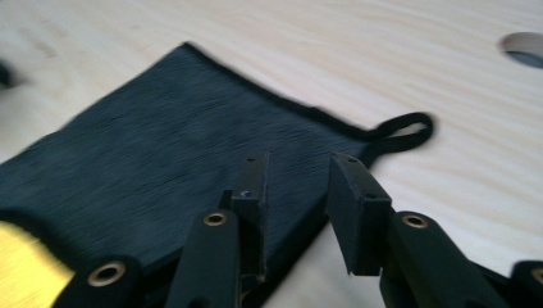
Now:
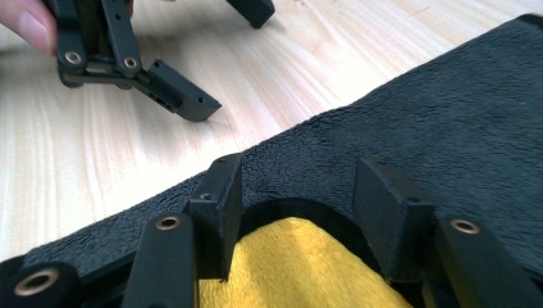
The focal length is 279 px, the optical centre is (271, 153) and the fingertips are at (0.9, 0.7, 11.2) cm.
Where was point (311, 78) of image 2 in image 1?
[44, 119]
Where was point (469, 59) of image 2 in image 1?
[145, 79]
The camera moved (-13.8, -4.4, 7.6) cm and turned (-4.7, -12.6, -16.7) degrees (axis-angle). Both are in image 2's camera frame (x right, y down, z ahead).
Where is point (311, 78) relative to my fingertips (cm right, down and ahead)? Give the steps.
Match in image 1: (44, 119)
Lens distortion: small
Without the rotation = (44, 119) rotated by (4.7, 12.6, 16.7) degrees = (147, 53)
Parallax in x = 147 - 311 = -164 px
Pixels from centre = 147 - 271 = -124 px
Depth = (focal length × move right - pixels from centre × move ahead) / parallax = (279 × (-13.8) - (-124) × 7.6) / (-164) = (-3850.2 - (-942.4)) / (-164) = -2907.8 / (-164) = 17.7 cm
Right of the camera = (x - centre x) × depth / focal length = (311 - 271) × 17.7 / 279 = 2.5 cm
Down from the camera = (y - centre y) × depth / focal length = (78 - 153) × 17.7 / 279 = -4.8 cm
From the fingertips = (right, down, depth) - fingertips = (2.5, -4.8, 17.7) - (0.9, 0.7, 11.2) = (1.6, -5.5, 6.5) cm
Is that point where the fingertips would close? no
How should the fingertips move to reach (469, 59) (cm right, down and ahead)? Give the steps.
Match in image 1: (145, 79)
Lens distortion: small
Without the rotation = (145, 79) rotated by (4.7, 12.6, 16.7) degrees = (238, 36)
Parallax in x = 238 - 469 = -231 px
Pixels from centre = 238 - 271 = -33 px
Depth = (focal length × move right - pixels from centre × move ahead) / parallax = (279 × (-13.8) - (-33) × 7.6) / (-231) = (-3850.2 - (-250.8)) / (-231) = -3599.4 / (-231) = 15.6 cm
Right of the camera = (x - centre x) × depth / focal length = (469 - 271) × 15.6 / 279 = 11.1 cm
Down from the camera = (y - centre y) × depth / focal length = (59 - 153) × 15.6 / 279 = -5.3 cm
From the fingertips = (right, down, depth) - fingertips = (11.1, -5.3, 15.6) - (0.9, 0.7, 11.2) = (10.2, -6.0, 4.4) cm
Is that point where the fingertips would close? no
